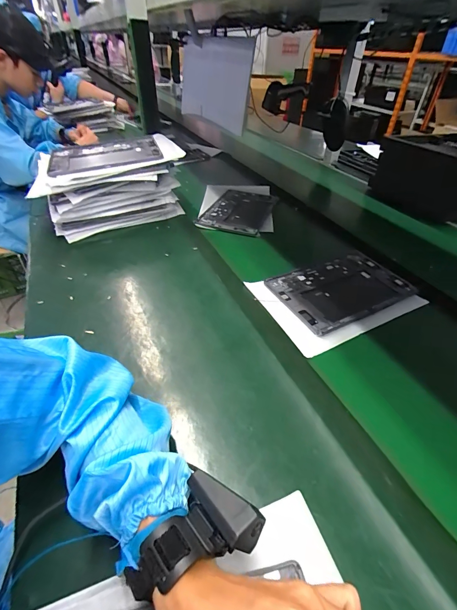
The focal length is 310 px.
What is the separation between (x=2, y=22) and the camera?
1021mm

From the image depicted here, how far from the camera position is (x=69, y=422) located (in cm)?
29.3

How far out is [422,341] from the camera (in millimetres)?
526

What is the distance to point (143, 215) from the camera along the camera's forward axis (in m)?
0.792

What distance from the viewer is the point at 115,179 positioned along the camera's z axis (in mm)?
707

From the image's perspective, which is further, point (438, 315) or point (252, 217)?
point (252, 217)

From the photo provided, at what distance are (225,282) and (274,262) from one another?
161mm

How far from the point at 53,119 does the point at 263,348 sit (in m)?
1.632

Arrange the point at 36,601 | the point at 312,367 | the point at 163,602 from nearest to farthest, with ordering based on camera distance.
1. the point at 163,602
2. the point at 36,601
3. the point at 312,367

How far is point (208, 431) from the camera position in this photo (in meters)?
0.378

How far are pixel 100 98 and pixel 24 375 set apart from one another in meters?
1.884

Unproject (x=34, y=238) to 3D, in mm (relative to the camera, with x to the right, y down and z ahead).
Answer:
(-464, -158, 732)

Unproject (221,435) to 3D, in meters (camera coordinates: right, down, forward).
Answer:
(-0.008, 0.159, 0.374)

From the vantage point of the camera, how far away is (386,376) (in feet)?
1.450

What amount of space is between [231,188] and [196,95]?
0.531m

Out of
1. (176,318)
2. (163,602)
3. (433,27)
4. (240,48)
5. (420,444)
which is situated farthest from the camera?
(240,48)

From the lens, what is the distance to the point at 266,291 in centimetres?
58.7

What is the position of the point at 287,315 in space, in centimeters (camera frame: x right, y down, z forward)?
(10.4, 1.9, 53.7)

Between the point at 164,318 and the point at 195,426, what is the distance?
0.702 ft

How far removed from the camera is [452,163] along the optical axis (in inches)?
32.64

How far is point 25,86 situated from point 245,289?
1.257 metres

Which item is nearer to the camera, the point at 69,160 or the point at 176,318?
the point at 176,318
